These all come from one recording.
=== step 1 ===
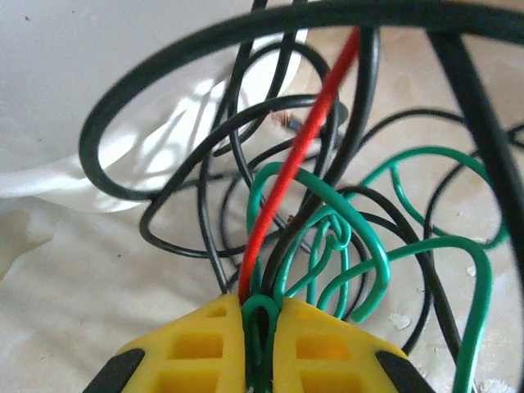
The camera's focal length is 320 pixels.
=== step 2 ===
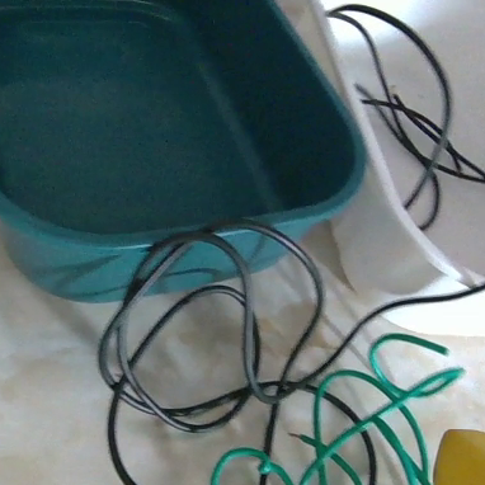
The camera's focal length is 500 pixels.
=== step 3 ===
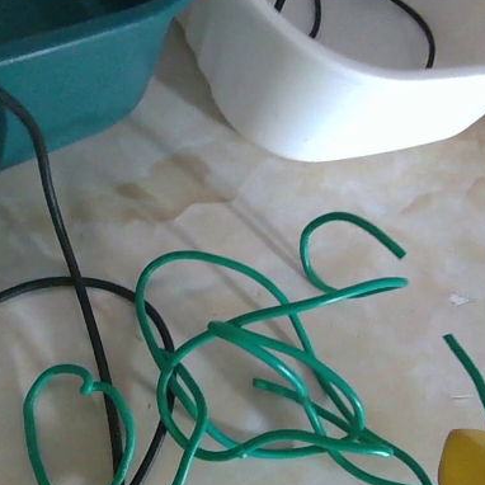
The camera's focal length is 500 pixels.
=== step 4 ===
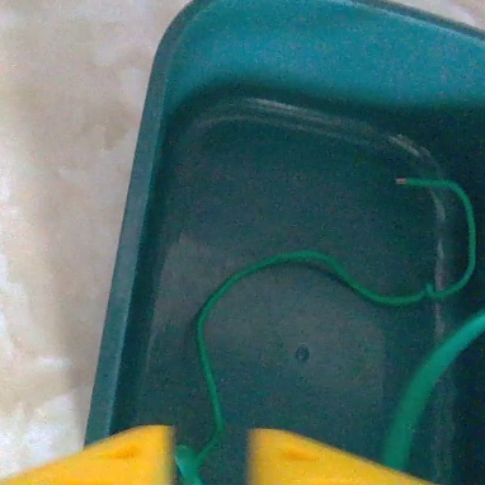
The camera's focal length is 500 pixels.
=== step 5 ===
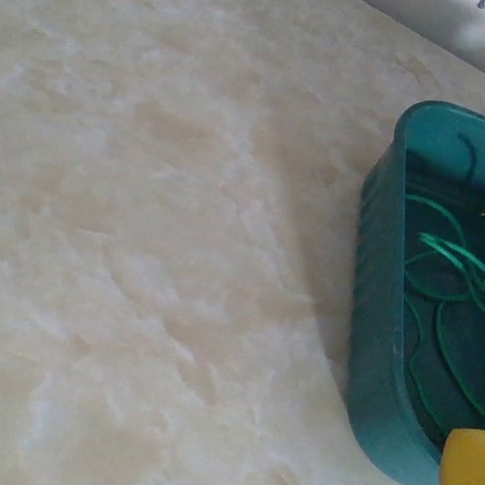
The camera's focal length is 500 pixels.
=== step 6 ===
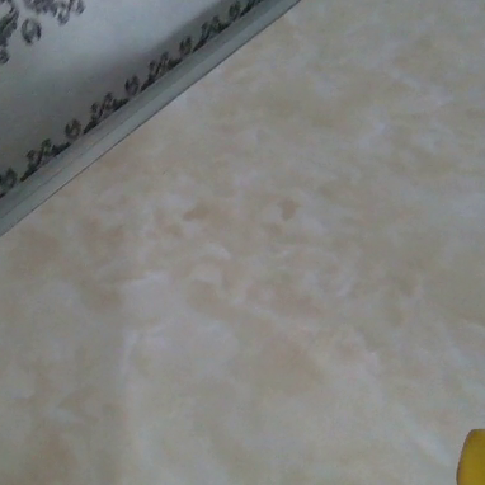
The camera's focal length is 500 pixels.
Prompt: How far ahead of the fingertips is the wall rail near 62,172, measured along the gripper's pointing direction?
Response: about 22.5 cm

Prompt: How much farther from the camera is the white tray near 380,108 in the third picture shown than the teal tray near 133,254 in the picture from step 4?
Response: 3.5 cm

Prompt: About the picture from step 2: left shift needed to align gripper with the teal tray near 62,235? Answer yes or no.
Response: yes

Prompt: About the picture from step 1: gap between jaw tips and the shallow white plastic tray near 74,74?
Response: about 15.9 cm

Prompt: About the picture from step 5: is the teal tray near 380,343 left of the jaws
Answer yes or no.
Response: no

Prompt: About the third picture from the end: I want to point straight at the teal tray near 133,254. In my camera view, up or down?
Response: up

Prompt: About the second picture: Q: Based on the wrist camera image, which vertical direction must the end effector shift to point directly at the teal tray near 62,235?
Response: up

